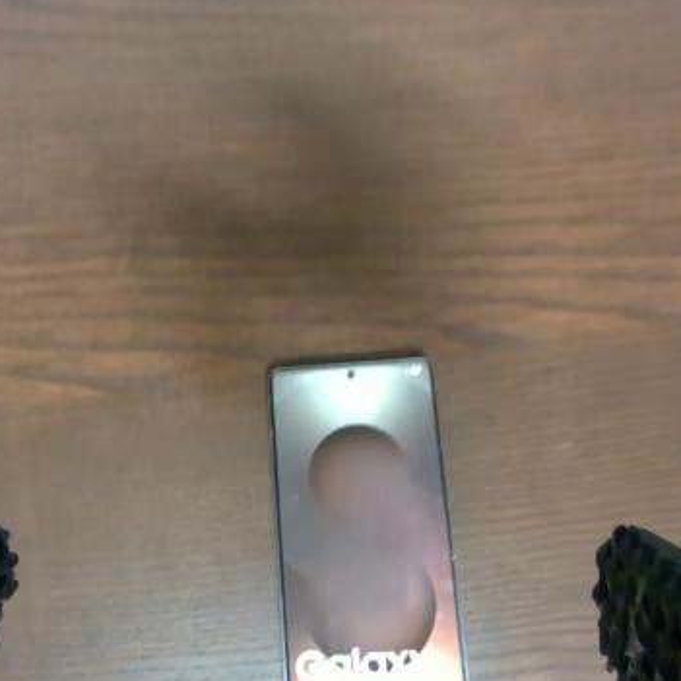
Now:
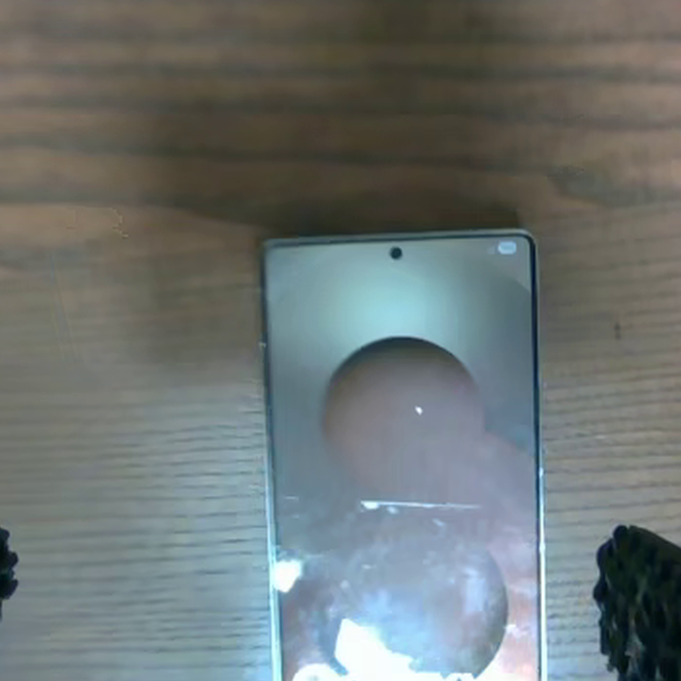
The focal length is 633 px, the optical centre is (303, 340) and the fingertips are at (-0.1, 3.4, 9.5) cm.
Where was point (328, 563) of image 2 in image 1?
[316, 576]
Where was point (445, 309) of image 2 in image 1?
[382, 407]
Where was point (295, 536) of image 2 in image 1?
[294, 559]
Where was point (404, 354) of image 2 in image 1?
[358, 435]
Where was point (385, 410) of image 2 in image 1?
[348, 471]
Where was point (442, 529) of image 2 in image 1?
[389, 549]
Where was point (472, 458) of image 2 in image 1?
[404, 501]
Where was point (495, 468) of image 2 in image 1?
[418, 505]
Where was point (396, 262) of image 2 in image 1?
[351, 379]
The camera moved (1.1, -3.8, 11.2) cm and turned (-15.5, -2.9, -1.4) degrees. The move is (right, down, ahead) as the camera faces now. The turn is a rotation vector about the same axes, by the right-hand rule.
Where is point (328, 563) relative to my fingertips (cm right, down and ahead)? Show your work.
Match in image 1: (316, 576)
Lens distortion: small
Corrected for the turn = (316, 576) rotated by (15.5, 2.9, 1.4) degrees = (343, 396)
Parallax in y = 396 - 563 = -167 px
Pixels from centre = 396 - 340 = 56 px
Depth = (focal length * move down - pixels from centre * move ahead) / parallax = (633 * (-3.8) - 56 * 11.2) / (-167) = (-2405.4 - 627.2) / (-167) = -3032.6 / (-167) = 18.2 cm
Right of the camera = (x - centre x) * depth / focal length = (328 - 303) * 18.2 / 633 = 0.7 cm
Down from the camera = (y - centre y) * depth / focal length = (563 - 340) * 18.2 / 633 = 6.4 cm
From the fingertips = (right, down, depth) - fingertips = (0.7, 6.4, 18.2) - (-0.1, 3.4, 9.5) = (0.8, 3.0, 8.7) cm
If I closed now, would that point be between the fingertips? no
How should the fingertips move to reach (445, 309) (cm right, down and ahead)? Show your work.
Match in image 1: (382, 407)
Lens distortion: small
Corrected for the turn = (382, 407) rotated by (15.5, 2.9, 1.4) degrees = (416, 237)
Parallax in y = 237 - 309 = -72 px
Pixels from centre = 237 - 340 = -103 px
Depth = (focal length * move down - pixels from centre * move ahead) / parallax = (633 * (-3.8) - (-103) * 11.2) / (-72) = (-2405.4 - (-1153.6)) / (-72) = -1251.8 / (-72) = 17.4 cm
Right of the camera = (x - centre x) * depth / focal length = (445 - 303) * 17.4 / 633 = 3.9 cm
Down from the camera = (y - centre y) * depth / focal length = (309 - 340) * 17.4 / 633 = -0.9 cm
From the fingertips = (right, down, depth) - fingertips = (3.9, -0.9, 17.4) - (-0.1, 3.4, 9.5) = (4.0, -4.3, 7.9) cm
If I closed now, would that point be between the fingertips? no
